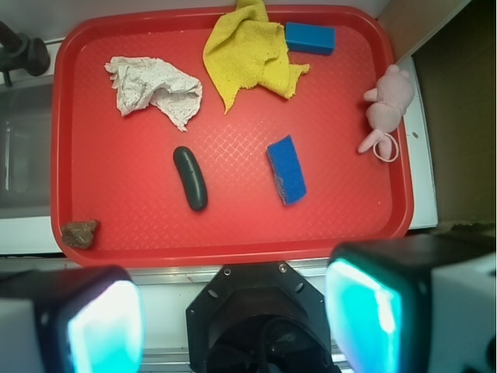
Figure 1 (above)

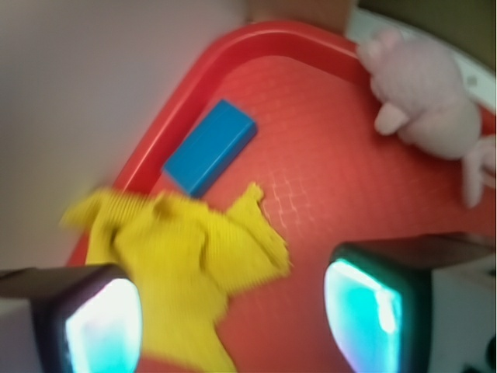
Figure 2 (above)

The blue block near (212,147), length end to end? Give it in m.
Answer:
0.063
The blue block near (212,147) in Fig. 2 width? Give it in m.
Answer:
0.034
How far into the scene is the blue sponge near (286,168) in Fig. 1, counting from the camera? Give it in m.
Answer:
0.283
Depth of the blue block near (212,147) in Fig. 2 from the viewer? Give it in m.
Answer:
0.165
